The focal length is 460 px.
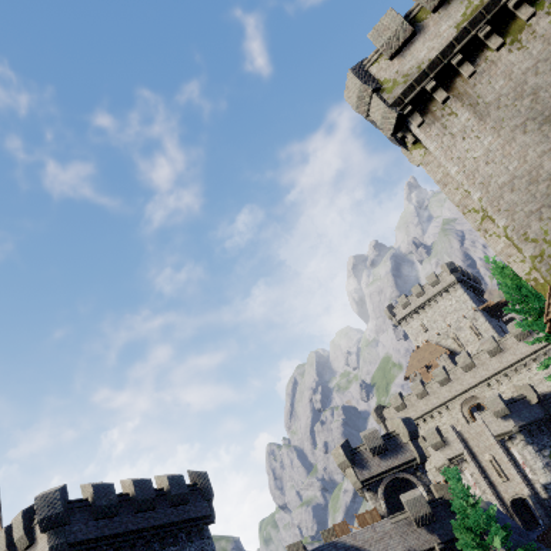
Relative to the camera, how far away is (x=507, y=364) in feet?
162

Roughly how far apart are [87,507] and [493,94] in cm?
2643

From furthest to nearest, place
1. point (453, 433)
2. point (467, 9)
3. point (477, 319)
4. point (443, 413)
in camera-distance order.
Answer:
point (477, 319) > point (443, 413) > point (453, 433) > point (467, 9)

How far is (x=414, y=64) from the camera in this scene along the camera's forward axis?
2179 centimetres

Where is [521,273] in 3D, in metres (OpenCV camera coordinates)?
(9.10, 0.16, 18.53)

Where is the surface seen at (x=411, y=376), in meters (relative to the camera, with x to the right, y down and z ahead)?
(19.04, 14.93, 66.14)

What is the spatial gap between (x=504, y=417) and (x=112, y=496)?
37678mm

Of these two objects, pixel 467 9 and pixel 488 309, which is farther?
pixel 488 309

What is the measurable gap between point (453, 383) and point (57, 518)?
145 feet

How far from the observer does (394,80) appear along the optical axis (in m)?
22.2

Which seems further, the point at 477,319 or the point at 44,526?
the point at 477,319

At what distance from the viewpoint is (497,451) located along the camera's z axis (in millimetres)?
44546

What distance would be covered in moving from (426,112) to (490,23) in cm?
352

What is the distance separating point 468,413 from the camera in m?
51.2

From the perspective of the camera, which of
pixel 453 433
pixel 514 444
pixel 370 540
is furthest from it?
pixel 453 433

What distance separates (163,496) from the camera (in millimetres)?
25585

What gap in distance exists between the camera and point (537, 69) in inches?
751

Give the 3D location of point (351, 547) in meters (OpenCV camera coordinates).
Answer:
(5.16, 18.67, 29.43)

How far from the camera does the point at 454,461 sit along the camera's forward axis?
1822 inches

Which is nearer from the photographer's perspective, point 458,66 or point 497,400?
point 458,66

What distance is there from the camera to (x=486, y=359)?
50.9m

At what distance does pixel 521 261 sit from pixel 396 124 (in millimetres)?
8070

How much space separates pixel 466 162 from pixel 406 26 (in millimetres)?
6741
